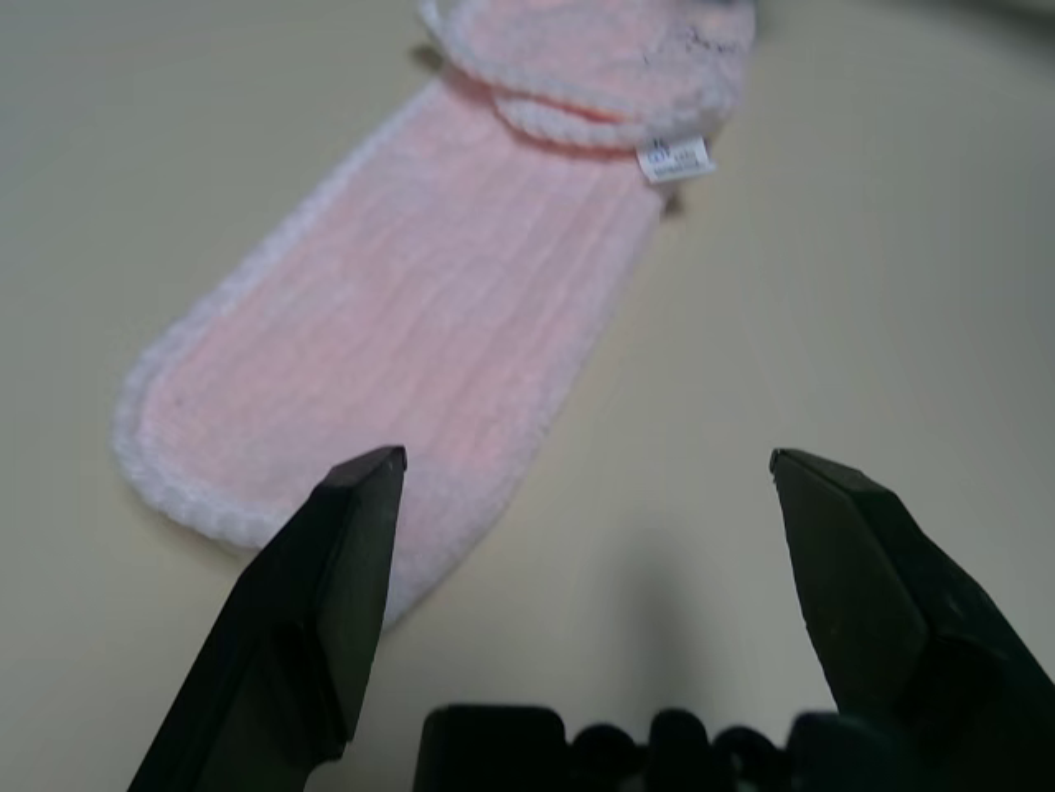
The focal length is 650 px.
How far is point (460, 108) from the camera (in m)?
0.275
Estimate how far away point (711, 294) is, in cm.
23.5
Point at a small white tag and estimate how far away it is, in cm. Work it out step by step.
Position in the image: (676, 160)
Endpoints: (640, 166), (710, 152)
Apparent size = √((710 - 640)² + (166 - 152)²) = 71 px
Actual size ≈ 2.9 cm
Distance from the camera = focal length × actual size / apparent size = 650 × 2.9 / 71 = 26.5 cm
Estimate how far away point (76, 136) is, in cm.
27.1
